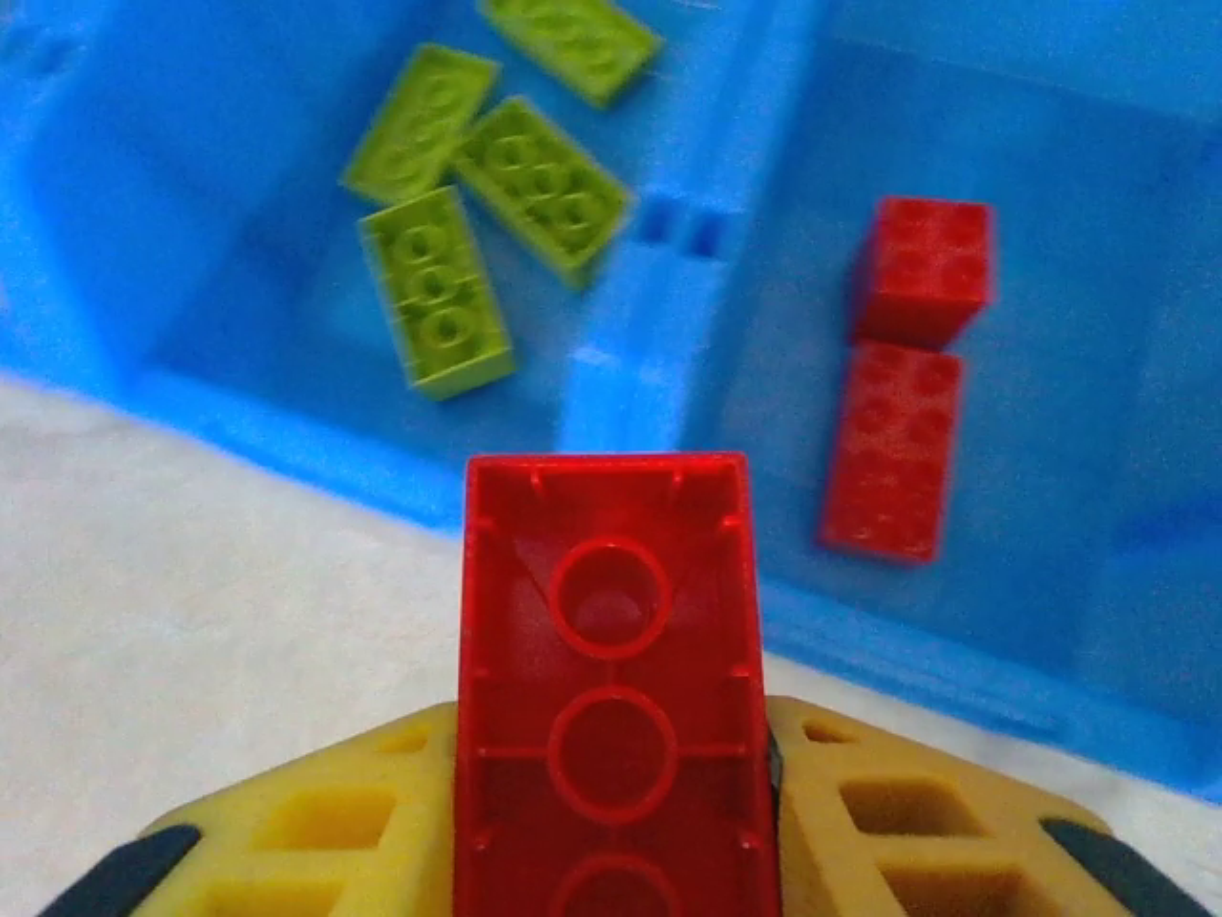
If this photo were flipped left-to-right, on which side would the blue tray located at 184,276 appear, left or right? right
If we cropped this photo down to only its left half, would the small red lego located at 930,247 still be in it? no
